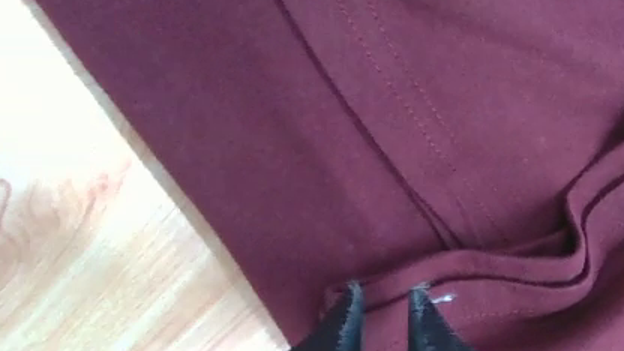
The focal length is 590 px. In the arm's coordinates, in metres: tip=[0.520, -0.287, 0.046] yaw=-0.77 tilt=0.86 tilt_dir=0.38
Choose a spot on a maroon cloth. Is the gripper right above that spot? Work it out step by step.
Maroon cloth: pixel (519, 90)
Spot straight below the gripper: (351, 295)
Gap right in the picture ≈ 0.059 m
Gap up in the picture ≈ 0.061 m
Picture right, in the arm's axes = (cos(yaw), sin(yaw)) = (cos(-0.77), sin(-0.77)) = (0.718, -0.696)
Picture up, in the arm's axes = (-sin(yaw), cos(yaw)) = (0.696, 0.718)
Move = gap right · picture right + gap up · picture up = 0.059 · (0.718, -0.696) + 0.061 · (0.696, 0.718) = (0.085, 0.003) m
Goal = tip + move = (0.520, -0.287) + (0.085, 0.003) = (0.605, -0.284) m
Length of the move = √(0.085² + 0.003²) = 0.085 m
Lined up (within 0.02 m)? 0.085 ≥ 0.02, so no
